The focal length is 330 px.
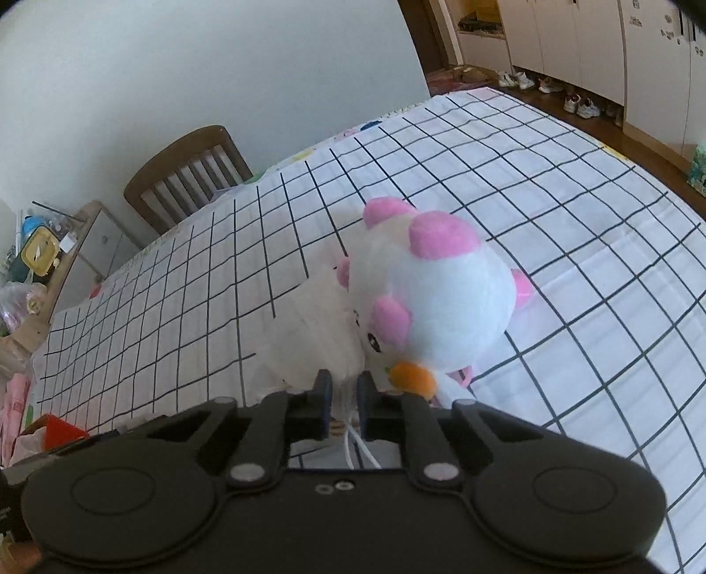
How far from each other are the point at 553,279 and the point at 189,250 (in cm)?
42.2

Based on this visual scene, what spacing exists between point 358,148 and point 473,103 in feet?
0.596

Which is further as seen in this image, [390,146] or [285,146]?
[285,146]

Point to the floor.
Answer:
[653,155]

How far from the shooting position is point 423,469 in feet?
0.189

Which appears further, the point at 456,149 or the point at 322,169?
the point at 322,169

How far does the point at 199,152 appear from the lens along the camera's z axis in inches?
33.91

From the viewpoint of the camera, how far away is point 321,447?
7.51 inches

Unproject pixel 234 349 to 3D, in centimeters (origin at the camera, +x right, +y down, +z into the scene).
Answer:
(-9.7, 4.2, 27.4)

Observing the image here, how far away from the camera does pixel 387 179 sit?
0.334m

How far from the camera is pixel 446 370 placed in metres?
0.153

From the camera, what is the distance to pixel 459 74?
6.749ft

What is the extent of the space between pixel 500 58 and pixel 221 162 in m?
2.281

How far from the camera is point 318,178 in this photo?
1.267 ft

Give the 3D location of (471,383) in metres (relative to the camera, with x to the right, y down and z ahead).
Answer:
(0.075, 0.049, 0.183)

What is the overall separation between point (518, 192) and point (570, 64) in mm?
2078

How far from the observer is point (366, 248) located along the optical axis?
0.172 meters

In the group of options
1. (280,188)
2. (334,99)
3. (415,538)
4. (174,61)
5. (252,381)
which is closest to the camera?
(415,538)
